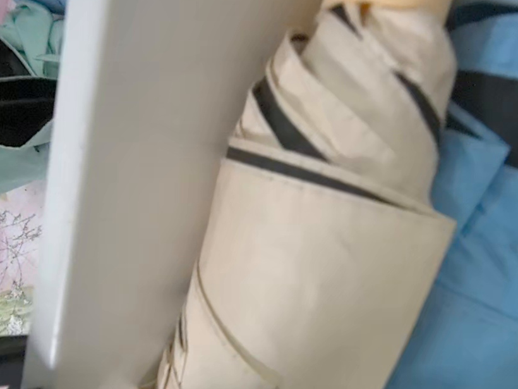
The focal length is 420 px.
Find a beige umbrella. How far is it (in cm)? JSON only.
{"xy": [325, 234], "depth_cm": 8.2}
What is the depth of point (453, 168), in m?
0.092
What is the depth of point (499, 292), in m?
0.090
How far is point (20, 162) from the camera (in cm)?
26.6
